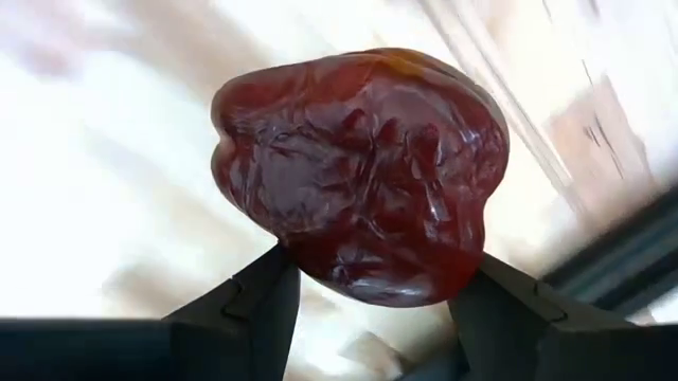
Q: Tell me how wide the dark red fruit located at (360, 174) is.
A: ~0.075 m
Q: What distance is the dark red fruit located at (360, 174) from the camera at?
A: ~0.078 m
